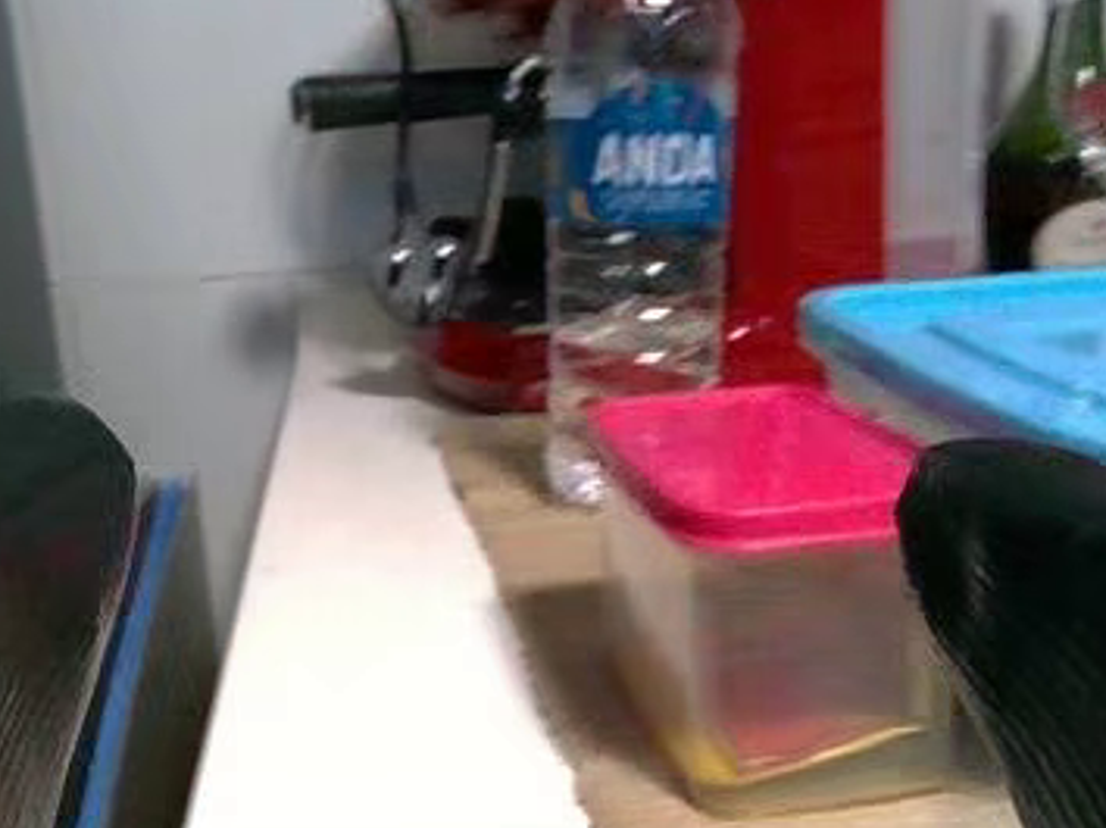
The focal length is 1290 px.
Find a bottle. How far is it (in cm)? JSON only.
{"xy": [645, 23], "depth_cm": 40.9}
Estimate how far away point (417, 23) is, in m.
0.63
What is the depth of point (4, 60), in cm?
63.7
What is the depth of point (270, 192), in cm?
75.6
